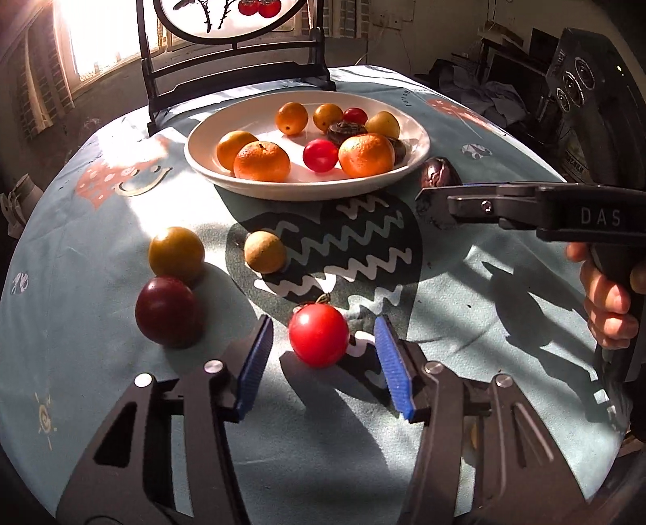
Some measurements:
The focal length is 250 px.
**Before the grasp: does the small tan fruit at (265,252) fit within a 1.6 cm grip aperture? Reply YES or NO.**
NO

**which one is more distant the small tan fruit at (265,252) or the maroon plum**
small tan fruit

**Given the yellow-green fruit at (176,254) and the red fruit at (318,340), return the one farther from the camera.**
yellow-green fruit

